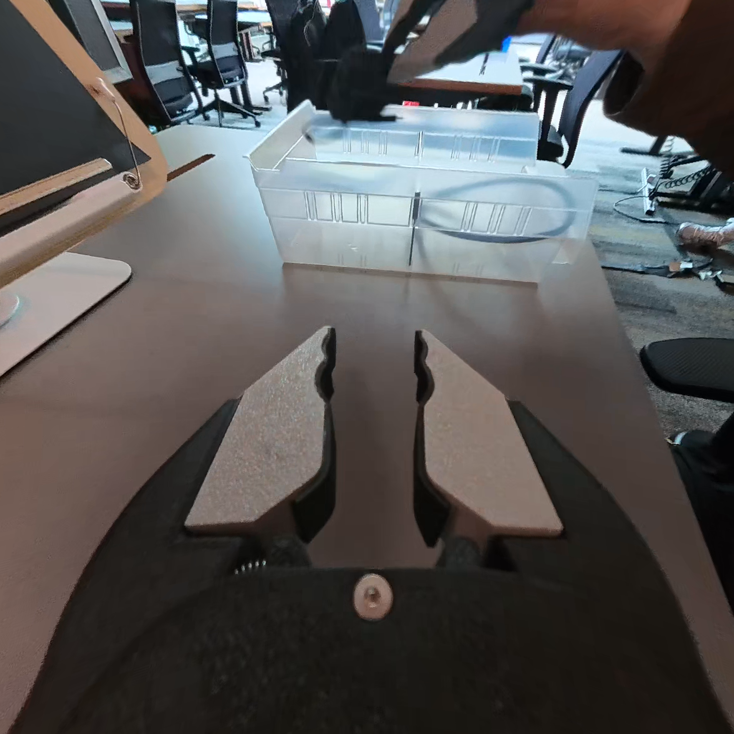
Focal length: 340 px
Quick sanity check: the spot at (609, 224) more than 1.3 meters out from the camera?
Yes.
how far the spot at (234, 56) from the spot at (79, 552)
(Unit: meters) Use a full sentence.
As the crow flies, the spot at (234, 56) to the spot at (79, 552) is 4.253 meters.
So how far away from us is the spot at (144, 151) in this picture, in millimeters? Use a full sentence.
From the viewpoint of this photo, the spot at (144, 151) is 288 millimeters away.
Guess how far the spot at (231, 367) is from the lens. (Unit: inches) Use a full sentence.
Measured from the camera, the spot at (231, 367) is 10.1 inches away.
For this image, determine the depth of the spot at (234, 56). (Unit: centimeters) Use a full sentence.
The spot at (234, 56) sits 306.4 centimeters from the camera.
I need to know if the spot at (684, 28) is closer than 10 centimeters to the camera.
No.
